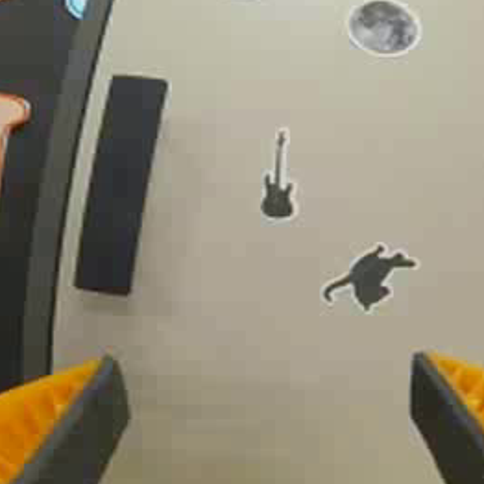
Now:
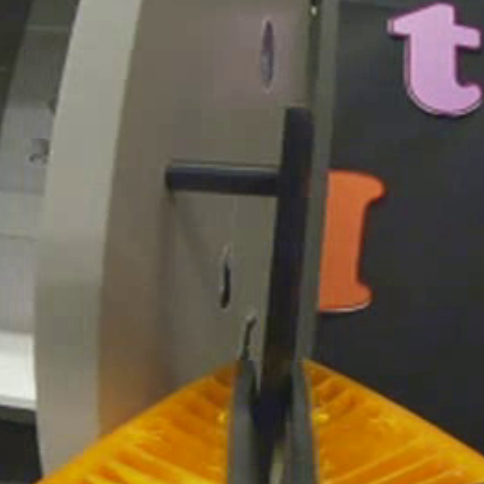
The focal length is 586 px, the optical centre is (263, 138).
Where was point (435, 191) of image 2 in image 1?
out of view
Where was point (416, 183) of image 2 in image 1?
out of view
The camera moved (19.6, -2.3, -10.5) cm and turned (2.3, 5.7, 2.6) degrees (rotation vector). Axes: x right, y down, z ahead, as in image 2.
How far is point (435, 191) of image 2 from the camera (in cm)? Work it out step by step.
In image 1: out of view, so can't triangulate
Depth by eye ≈ 103.5 cm
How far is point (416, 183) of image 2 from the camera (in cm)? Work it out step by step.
In image 1: out of view, so can't triangulate
Depth by eye ≈ 103.7 cm
